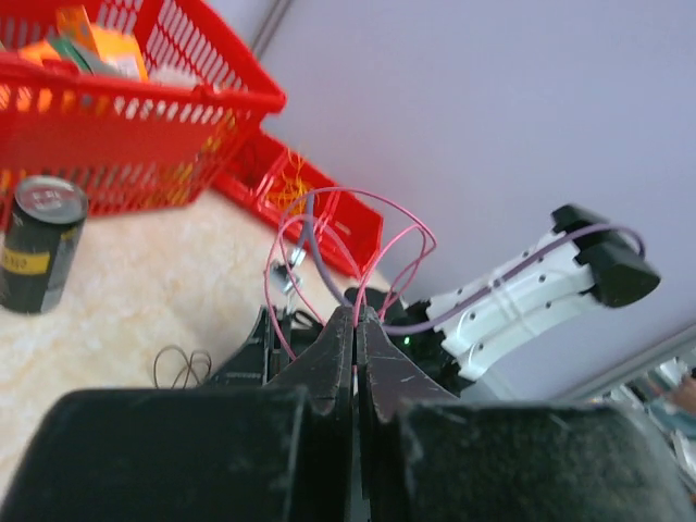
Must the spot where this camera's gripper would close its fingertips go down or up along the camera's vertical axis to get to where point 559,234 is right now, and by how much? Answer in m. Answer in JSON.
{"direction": "up", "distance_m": 0.049}

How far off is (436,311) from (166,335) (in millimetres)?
329

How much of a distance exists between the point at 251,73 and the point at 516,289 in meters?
0.457

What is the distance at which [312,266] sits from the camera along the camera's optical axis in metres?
0.781

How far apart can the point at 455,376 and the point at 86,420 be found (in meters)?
0.565

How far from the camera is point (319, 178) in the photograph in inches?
34.34

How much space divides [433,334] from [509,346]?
0.400 ft

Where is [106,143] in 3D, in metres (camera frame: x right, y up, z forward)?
(-0.265, 0.127, 0.451)

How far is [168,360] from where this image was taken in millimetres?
500

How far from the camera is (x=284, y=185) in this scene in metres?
0.840

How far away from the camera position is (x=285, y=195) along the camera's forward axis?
0.833m

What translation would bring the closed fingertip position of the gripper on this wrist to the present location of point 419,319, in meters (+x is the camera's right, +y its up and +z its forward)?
(0.077, -0.049, 0.359)

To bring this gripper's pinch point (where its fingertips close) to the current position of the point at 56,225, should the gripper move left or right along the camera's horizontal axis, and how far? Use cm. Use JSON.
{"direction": "left", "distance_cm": 25.7}

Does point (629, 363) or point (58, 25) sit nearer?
point (58, 25)

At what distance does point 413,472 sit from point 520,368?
3.108 feet

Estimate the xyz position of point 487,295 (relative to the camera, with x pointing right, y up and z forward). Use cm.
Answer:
(15.0, -3.8, 47.6)

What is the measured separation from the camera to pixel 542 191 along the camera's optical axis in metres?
0.783

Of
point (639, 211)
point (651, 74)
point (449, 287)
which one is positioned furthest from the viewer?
point (449, 287)

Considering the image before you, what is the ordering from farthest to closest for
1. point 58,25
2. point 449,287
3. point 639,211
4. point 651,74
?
point 449,287, point 639,211, point 651,74, point 58,25

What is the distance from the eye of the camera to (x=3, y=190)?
42.2 centimetres

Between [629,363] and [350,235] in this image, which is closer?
[629,363]

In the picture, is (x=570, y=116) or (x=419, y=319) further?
(x=570, y=116)

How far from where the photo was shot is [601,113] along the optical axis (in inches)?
27.79

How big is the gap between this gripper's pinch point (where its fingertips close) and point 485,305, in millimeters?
359

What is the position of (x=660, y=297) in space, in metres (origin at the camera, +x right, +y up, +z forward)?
(0.538, -0.063, 0.736)

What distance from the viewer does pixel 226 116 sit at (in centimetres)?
53.4

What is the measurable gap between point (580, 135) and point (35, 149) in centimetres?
77.8
